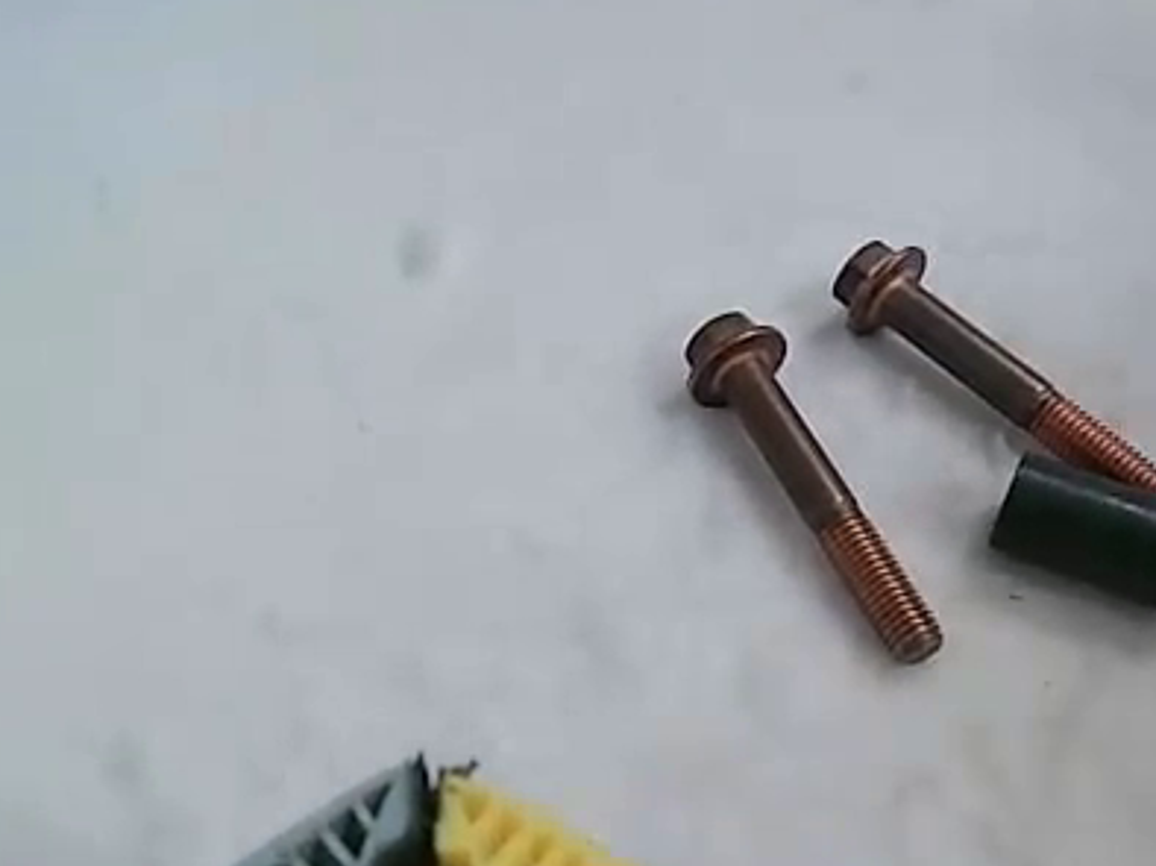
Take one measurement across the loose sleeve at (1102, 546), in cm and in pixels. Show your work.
True size ≈ 1.7 cm
Endpoints: (1090, 586), (1122, 489)
Size in the image = √((1122 − 1090)² + (586 − 489)²) = 102 px
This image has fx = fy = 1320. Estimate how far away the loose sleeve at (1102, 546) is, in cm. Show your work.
Distance = focal length × true size / size in the image = 1320 × 1.7 / 102 = 22.0 cm
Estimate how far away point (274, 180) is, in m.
0.306
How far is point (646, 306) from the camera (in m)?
0.272
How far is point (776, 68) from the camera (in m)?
0.309
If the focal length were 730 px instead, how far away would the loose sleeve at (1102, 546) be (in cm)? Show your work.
Distance = focal length × true size / size in the image = 730 × 1.7 / 102 = 12.2 cm
